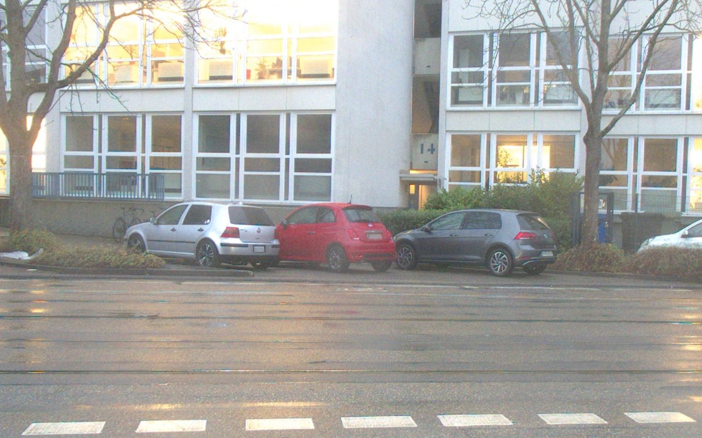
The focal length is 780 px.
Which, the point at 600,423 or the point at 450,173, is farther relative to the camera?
the point at 450,173

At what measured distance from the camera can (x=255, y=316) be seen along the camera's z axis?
10.2 m

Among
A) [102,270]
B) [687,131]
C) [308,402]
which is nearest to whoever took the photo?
[308,402]

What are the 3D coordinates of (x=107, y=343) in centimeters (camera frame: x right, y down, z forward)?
(-250, 122, 808)

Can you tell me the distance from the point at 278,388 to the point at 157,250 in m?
12.2

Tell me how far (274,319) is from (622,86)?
2900 centimetres

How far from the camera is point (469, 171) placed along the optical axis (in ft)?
112

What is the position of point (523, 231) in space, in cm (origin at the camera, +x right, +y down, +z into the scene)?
(380, 26, 1713)

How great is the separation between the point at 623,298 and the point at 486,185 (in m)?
17.6

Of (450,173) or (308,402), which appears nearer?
(308,402)

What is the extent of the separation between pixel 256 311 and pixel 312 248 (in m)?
7.15

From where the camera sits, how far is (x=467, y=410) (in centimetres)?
576

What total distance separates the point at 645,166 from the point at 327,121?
15.3 metres

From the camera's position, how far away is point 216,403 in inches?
233

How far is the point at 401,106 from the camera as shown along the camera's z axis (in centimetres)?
3087

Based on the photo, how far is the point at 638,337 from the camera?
9100 millimetres

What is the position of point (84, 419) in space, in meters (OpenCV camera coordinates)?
(-1.85, 1.33, 5.45)

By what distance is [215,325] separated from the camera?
9222mm

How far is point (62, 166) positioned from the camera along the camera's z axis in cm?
2880

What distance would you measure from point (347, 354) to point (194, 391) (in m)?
1.94

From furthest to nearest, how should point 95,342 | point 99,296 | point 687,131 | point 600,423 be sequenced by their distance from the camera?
1. point 687,131
2. point 99,296
3. point 95,342
4. point 600,423

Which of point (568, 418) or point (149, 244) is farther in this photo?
point (149, 244)

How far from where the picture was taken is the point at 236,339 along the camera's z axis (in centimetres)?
839
